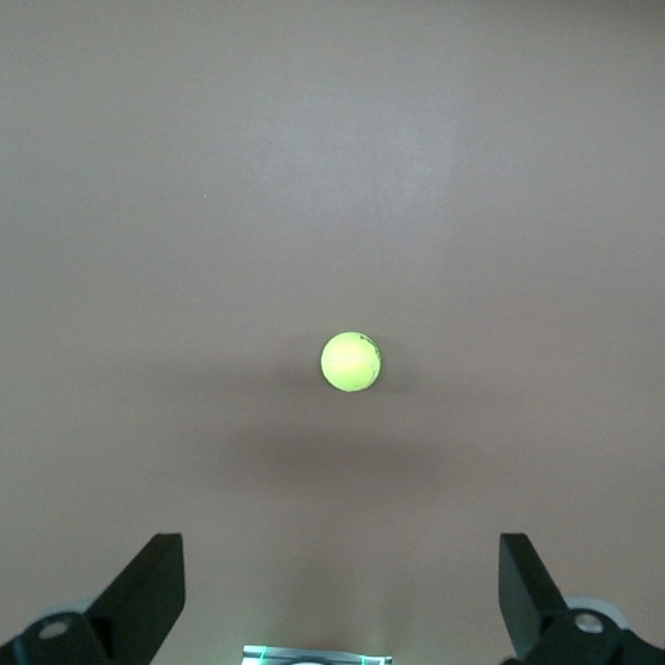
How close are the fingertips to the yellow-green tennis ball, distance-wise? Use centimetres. 42
